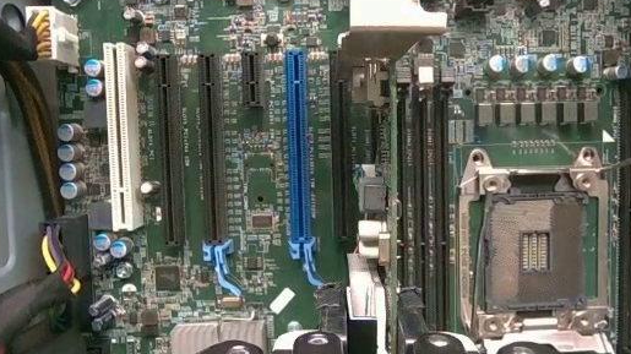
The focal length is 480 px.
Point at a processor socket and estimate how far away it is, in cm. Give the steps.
Pixel: (537, 250)
Edge pixels: (531, 169), (533, 329)
Size in pixels = √((533 − 531)² + (329 − 169)²) = 160 px
Actual size ≈ 8.0 cm
Distance from the camera = focal length × actual size / size in pixels = 480 × 8.0 / 160 = 24.0 cm
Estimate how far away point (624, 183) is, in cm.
23.8
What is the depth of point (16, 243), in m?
0.207
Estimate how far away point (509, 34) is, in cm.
23.4
